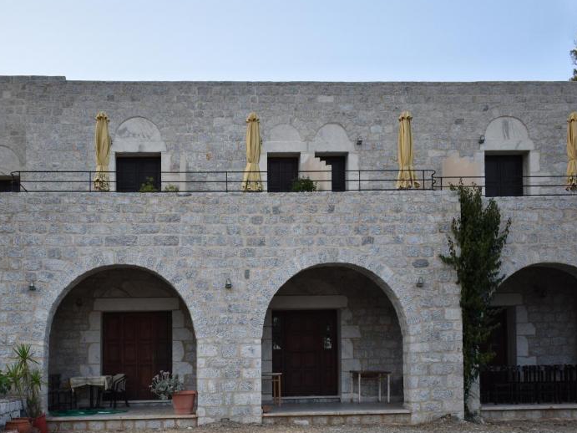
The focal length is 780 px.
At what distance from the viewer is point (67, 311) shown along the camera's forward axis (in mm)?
14286

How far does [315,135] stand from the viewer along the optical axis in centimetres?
1594

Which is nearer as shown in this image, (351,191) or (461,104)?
(351,191)

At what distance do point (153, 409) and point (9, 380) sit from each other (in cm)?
284

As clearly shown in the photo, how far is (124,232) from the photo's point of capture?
12.6 meters

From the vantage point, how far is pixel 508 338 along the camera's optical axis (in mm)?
15766

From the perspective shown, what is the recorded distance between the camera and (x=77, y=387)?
13.5 meters

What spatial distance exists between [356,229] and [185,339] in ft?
13.0

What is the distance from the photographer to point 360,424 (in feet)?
42.3

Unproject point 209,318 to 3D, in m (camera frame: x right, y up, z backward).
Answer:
(-1.30, -1.66, -12.66)

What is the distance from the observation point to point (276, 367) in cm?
1493

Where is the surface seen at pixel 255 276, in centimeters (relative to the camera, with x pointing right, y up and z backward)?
(-55, -98, -1282)

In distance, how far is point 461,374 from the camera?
13.1 m

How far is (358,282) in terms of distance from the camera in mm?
14993

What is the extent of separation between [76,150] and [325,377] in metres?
6.66

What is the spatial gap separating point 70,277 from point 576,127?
9.25 m

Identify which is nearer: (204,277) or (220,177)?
(204,277)

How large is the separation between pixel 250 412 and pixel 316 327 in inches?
120

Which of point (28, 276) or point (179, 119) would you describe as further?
point (179, 119)

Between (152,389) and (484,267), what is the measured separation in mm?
6261

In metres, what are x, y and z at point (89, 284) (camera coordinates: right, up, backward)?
(-3.72, -1.27, -14.35)
